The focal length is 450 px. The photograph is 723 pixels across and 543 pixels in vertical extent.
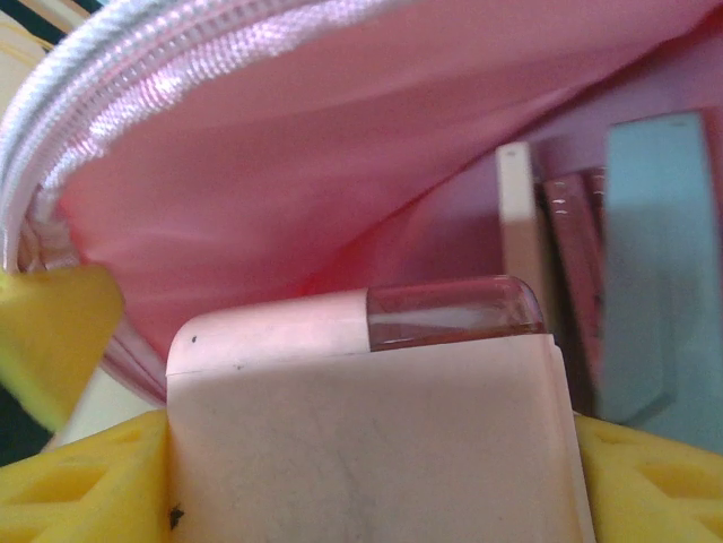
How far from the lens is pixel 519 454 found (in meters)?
0.070

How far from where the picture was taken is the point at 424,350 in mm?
75

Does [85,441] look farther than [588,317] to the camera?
No

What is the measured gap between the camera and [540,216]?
0.161 metres

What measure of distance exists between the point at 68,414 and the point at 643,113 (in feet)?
0.693

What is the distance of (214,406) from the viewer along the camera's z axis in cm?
7.8

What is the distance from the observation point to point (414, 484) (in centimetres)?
7.1

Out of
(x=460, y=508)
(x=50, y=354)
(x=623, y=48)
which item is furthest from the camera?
(x=623, y=48)

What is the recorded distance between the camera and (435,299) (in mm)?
79

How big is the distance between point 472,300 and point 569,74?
0.139m

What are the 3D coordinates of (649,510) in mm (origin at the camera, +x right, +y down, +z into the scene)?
(37, 30, 57)

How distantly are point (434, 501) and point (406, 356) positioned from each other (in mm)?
23

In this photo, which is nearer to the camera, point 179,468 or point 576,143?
point 179,468

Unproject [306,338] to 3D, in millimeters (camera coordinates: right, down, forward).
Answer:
(-10, 11, 78)

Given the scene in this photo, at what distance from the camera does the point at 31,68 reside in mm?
562

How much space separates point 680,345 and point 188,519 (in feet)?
0.420

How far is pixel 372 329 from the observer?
77 mm

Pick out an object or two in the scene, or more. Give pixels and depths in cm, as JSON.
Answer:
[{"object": "books", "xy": [575, 260], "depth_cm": 15.5}]
